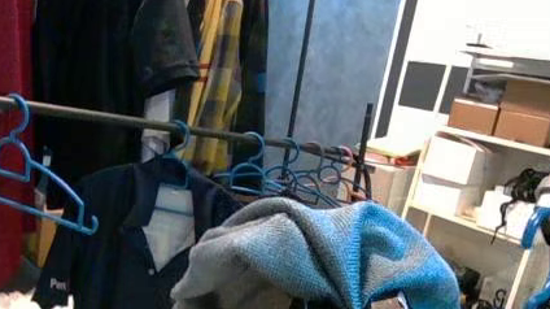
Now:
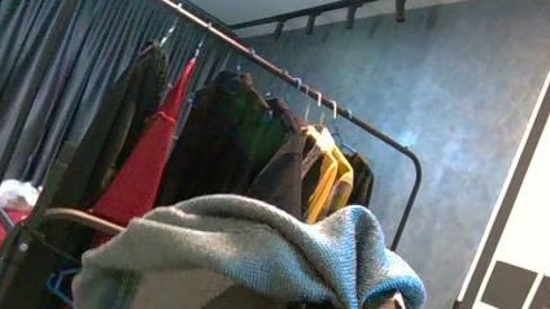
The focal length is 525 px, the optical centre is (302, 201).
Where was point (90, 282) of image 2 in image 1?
moved
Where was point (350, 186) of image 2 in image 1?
[241, 5]
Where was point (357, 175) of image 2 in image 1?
out of view
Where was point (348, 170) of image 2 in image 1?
out of view
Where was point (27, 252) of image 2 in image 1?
out of view
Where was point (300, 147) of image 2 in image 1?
out of view
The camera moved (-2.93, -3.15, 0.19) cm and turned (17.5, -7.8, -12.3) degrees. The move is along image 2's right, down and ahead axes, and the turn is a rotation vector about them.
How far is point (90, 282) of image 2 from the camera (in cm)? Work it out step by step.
Same point in image 1: it moved, so can't triangulate
Depth by eye ≈ 14.4 cm
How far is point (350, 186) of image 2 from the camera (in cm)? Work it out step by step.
Same point in image 1: (241, 5)
Lens distortion: small
Corrected for the turn = (241, 5) rotated by (-17.5, 7.8, 12.3) degrees = (338, 173)
Disparity in y = 173 - 186 = -13 px
Pixels from centre = 173 - 201 = -28 px
Depth = (focal length × move down - pixels from centre × move ahead) / disparity = (525 × (-3.15) - (-28) × 0.19) / (-13) = (-1653.75 - (-5.32)) / (-13) = -1648.43 / (-13) = 126.8 cm
